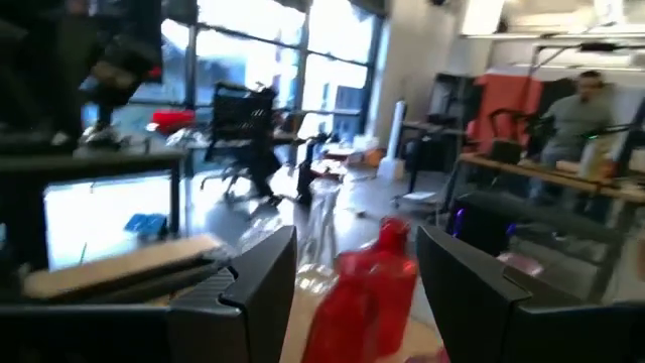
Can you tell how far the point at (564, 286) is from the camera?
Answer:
Maybe 244.4 centimeters.
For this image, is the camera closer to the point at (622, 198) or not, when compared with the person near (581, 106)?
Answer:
yes
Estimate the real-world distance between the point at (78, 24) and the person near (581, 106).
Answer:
approx 347.5 centimeters
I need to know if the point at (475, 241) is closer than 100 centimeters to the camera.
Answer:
no
